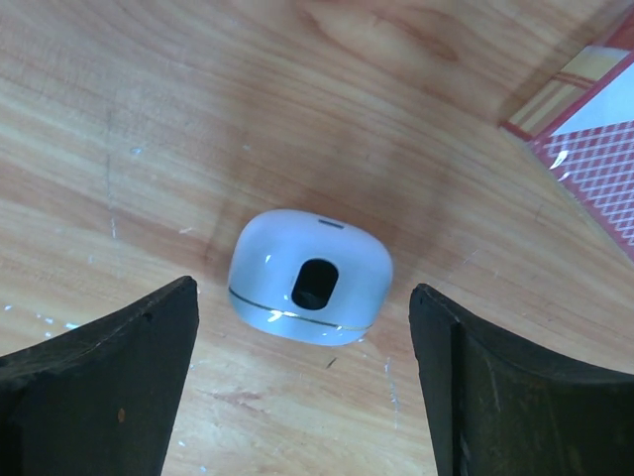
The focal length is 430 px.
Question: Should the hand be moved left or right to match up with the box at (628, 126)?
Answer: Right, as far as I can tell.

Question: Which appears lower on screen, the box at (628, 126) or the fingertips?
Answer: In the shot, the fingertips appear lower than the box at (628, 126).

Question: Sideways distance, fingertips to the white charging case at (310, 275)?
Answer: It's 0.3 cm to the right.

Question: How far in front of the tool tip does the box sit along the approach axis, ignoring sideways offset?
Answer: Around 1.5 cm forward.

